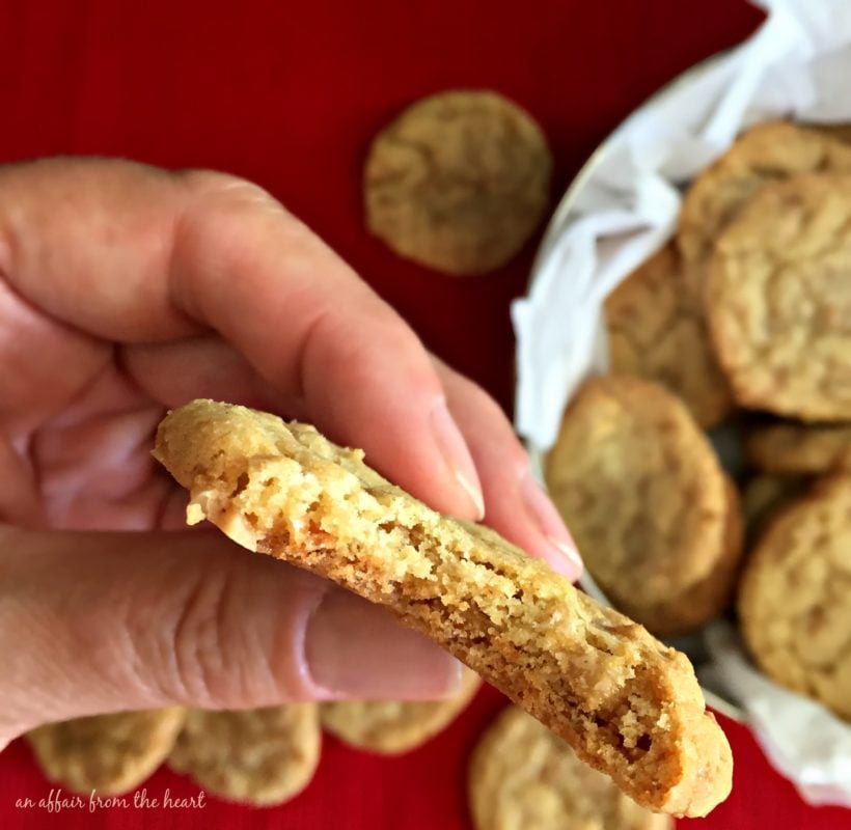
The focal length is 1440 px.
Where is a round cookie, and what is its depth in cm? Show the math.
Pixel: (646, 501)
Edge pixels: (596, 379), (695, 626)
Apparent size = sqrt((695 - 596)**2 + (626 - 379)**2) = 266 px
Physical size ~ 6.8 cm
Distance from the camera = focal length * physical size / apparent size = 1440 * 6.8 / 266 = 36.8 cm
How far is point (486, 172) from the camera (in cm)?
38.8
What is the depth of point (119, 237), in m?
0.311
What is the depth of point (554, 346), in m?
0.349
